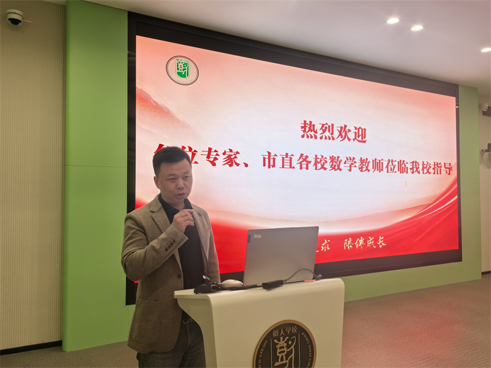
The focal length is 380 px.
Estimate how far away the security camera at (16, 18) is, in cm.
353.0
